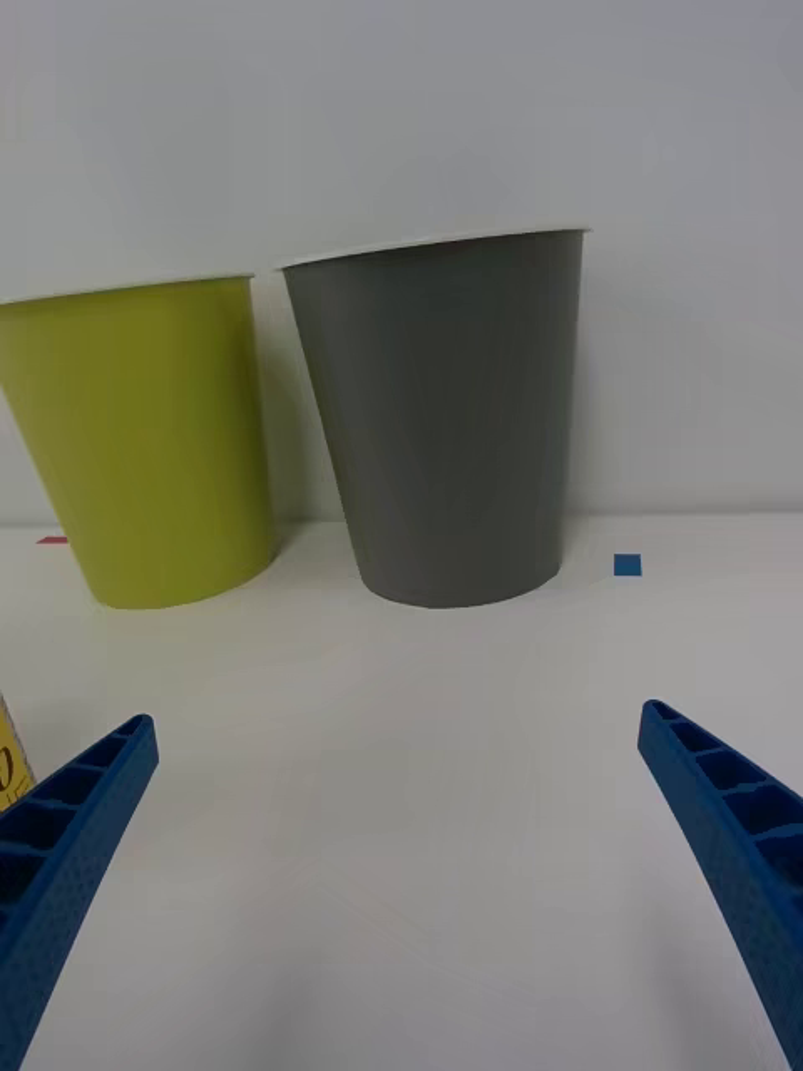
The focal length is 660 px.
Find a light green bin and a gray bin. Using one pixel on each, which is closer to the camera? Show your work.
Light green bin: at (149, 437), depth ≈ 44.9 cm
Gray bin: at (444, 407), depth ≈ 39.1 cm
Compare the depths: 39.1 < 44.9
Closer to the camera: gray bin
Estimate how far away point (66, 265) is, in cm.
60.1
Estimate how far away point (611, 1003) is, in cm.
20.0
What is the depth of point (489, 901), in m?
0.238
